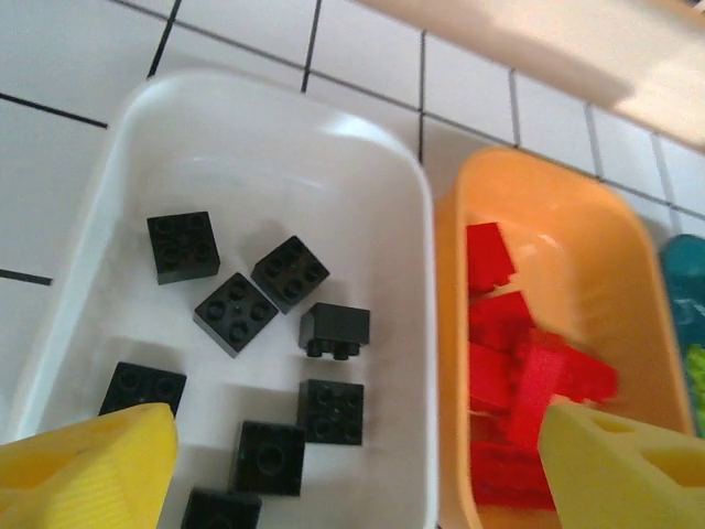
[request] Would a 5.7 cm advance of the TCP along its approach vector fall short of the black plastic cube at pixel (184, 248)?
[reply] yes
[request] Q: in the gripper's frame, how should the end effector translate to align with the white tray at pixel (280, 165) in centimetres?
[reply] 4.7 cm left, 0.7 cm up
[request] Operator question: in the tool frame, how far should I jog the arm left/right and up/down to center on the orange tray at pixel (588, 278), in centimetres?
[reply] 18.2 cm right, 8.5 cm down
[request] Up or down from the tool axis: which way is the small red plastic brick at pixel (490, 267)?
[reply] down
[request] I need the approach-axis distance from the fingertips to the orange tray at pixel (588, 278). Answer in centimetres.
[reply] 22.9 cm
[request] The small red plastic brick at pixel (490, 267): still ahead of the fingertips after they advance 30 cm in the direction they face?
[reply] no
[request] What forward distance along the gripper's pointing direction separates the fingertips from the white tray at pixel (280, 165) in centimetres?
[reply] 20.8 cm
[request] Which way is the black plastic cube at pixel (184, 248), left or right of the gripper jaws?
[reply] left
